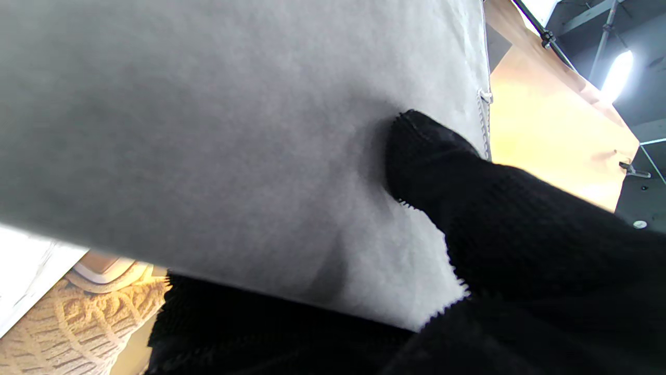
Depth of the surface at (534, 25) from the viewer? Looks like 0.93 meters.
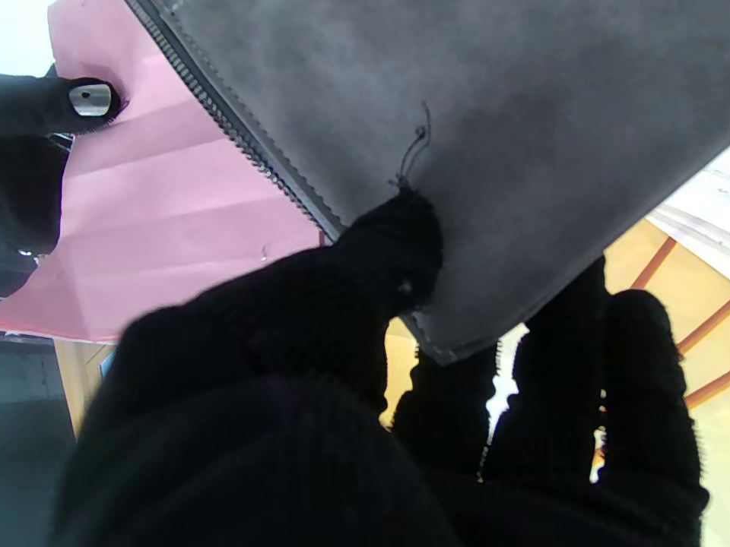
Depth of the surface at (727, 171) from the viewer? Looks like 0.27 meters.
